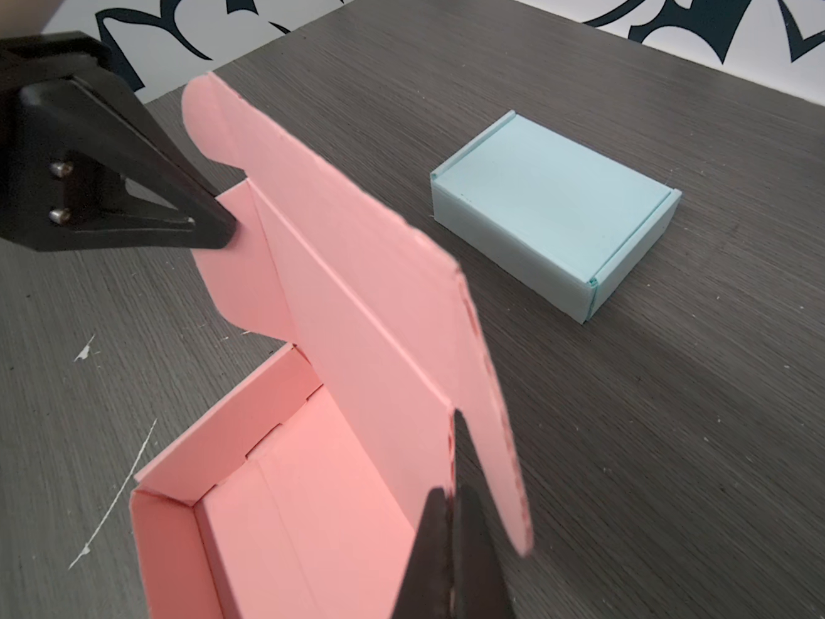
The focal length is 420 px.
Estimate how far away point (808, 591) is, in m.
0.195
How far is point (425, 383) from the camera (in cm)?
10.8
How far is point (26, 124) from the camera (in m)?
0.151
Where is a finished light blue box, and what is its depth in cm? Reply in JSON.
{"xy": [544, 204], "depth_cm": 30.0}
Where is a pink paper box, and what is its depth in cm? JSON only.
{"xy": [276, 505], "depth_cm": 23.5}
